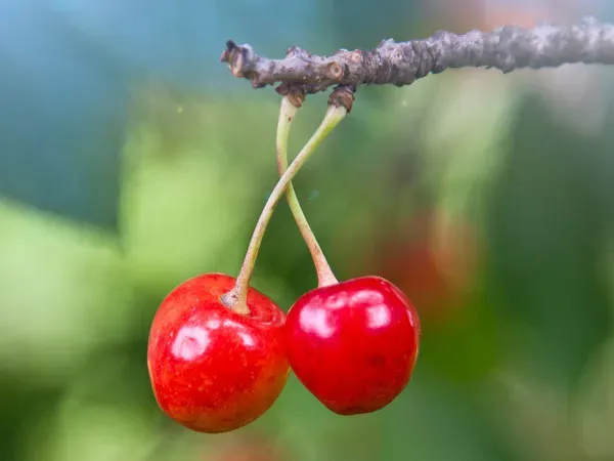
Quick question, how long is the cherry stem near (269, 207) in inches?

1.3 inches

Please work out how wide the cherry near (215, 355) is. Give it in inches.

0.8 inches

Between the cherry near (215, 355) and the cherry stem near (269, 207), how far is it in inches?

0.9 inches

what is distance of the cherry near (215, 355) to the camera
Give it in inches.

5.8 inches

